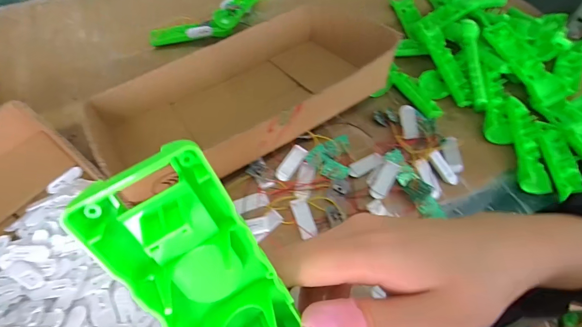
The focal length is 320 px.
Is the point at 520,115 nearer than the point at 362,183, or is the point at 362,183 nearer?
the point at 362,183

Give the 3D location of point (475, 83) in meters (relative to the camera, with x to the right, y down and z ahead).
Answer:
(0.301, -0.130, 0.528)

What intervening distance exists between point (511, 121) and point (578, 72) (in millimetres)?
177

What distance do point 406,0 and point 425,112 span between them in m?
0.348

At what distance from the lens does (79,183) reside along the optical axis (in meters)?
0.459

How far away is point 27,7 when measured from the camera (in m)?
0.749

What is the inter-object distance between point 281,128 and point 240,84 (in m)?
0.189

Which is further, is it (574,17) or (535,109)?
(574,17)

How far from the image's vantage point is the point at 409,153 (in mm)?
473

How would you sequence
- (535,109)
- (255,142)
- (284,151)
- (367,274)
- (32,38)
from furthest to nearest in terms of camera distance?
(32,38) > (535,109) > (284,151) > (255,142) > (367,274)

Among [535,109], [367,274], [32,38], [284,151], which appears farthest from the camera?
[32,38]

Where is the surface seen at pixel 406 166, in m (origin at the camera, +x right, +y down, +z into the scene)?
(0.165, 0.004, 0.459)

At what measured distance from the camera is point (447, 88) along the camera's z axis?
549 millimetres

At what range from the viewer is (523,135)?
50.6 cm

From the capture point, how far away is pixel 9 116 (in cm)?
45.8

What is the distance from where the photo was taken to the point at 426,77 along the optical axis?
0.570 meters

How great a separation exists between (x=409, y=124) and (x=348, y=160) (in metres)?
0.124

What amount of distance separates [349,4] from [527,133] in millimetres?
462

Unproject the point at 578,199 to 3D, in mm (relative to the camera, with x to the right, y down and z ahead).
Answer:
(182, 23, 205)

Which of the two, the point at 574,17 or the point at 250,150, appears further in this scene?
the point at 574,17

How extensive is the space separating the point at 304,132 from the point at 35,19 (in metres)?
0.682

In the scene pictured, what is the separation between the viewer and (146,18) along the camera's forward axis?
71.4 centimetres

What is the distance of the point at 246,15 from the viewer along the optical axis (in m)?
0.700
